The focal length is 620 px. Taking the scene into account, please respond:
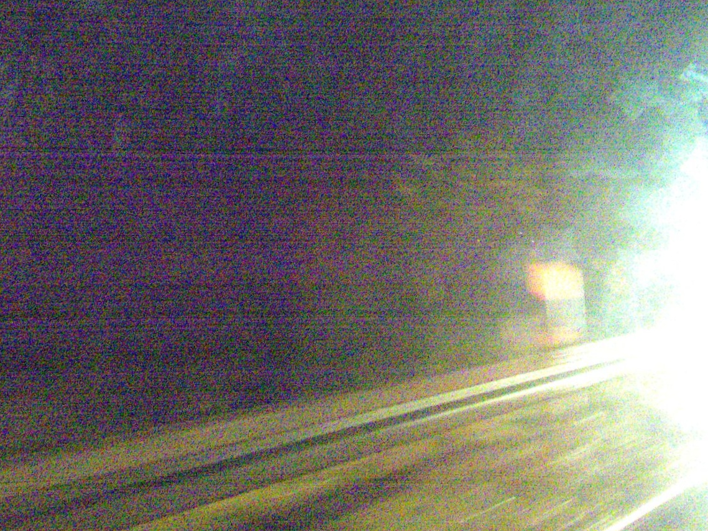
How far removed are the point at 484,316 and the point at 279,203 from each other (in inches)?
134

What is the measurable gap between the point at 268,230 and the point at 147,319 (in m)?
2.04

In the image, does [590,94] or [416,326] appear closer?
[416,326]

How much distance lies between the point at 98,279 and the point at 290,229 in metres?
2.50

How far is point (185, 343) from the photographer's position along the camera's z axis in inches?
766

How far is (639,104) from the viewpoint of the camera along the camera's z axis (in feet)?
149

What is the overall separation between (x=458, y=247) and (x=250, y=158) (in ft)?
10.4

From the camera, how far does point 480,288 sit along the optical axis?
8160 mm

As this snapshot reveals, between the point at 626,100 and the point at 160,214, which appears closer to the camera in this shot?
the point at 160,214

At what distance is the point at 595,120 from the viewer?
4633 cm

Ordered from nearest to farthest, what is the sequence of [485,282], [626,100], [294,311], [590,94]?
[294,311]
[485,282]
[626,100]
[590,94]

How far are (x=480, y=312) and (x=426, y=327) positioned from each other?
33.6 inches

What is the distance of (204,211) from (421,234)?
11.8 ft

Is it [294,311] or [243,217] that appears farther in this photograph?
[243,217]

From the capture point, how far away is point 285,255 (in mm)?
8201

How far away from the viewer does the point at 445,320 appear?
26.8 feet

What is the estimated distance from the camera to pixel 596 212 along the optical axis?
11.3 m

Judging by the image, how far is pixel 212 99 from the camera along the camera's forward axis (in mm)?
47452

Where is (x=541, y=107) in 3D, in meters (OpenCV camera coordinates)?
(15.63, -12.74, 50.90)

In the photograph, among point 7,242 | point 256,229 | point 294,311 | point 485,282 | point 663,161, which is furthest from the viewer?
point 663,161

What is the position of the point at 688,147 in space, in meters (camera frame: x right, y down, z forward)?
(7.95, -2.70, 14.54)

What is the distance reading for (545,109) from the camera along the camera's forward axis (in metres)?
50.9

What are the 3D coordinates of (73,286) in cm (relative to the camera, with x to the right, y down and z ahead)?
(-232, 17, 512)
